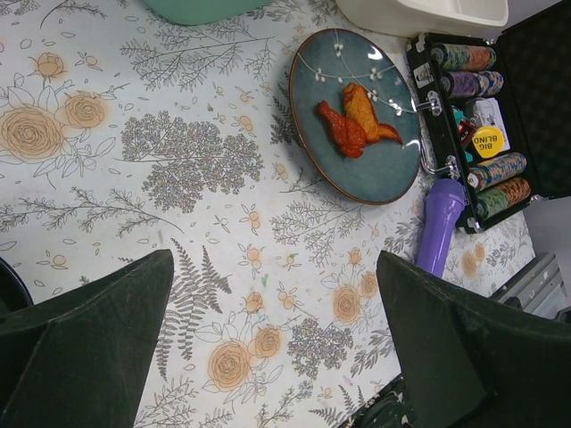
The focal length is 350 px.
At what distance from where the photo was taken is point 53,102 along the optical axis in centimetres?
25.8

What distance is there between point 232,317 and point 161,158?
15.1cm

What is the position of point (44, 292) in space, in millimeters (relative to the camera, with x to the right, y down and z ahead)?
(-161, 52, 238)

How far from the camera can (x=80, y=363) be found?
0.264ft

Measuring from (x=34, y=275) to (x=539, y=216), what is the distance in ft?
2.716

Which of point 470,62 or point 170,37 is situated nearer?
point 170,37

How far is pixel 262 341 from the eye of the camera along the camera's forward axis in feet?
1.057

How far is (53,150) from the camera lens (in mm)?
253

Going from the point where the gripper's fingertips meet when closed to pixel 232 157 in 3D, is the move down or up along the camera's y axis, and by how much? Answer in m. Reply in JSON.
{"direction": "up", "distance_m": 0.075}

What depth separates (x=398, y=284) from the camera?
125 mm

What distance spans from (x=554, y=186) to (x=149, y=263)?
0.705m

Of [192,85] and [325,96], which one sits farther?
[325,96]

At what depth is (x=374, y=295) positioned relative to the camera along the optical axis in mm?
409

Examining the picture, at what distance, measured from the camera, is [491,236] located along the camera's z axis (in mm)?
578

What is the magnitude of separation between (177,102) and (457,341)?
295 mm

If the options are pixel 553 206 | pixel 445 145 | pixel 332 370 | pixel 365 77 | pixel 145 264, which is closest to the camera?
pixel 145 264

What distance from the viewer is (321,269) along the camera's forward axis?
0.372m

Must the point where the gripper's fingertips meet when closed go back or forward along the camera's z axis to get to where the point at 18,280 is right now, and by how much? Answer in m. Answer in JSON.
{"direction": "forward", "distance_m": 0.066}

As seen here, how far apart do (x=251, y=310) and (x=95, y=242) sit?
0.144 metres

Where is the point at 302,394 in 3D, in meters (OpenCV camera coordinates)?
(0.024, 0.172, 0.338)

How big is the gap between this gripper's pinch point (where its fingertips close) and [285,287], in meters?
0.202

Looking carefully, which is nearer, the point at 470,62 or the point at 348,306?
the point at 348,306

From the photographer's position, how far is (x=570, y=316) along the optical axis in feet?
1.503

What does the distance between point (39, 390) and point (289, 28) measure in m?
0.419

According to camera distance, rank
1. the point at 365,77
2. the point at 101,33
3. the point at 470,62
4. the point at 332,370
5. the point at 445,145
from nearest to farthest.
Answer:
the point at 101,33 < the point at 332,370 < the point at 365,77 < the point at 445,145 < the point at 470,62

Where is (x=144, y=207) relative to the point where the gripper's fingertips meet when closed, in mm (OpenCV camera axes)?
(-107, -26, 133)

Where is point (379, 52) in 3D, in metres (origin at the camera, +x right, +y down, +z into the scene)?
(0.128, -0.210, 0.441)
